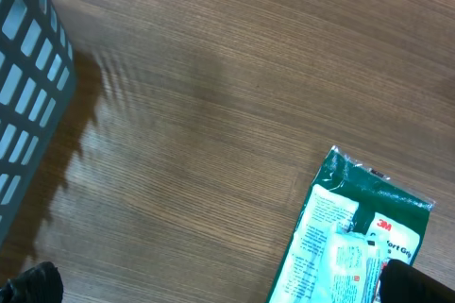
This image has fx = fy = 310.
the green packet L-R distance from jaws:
right 0.143 m
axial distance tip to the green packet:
0.206 m
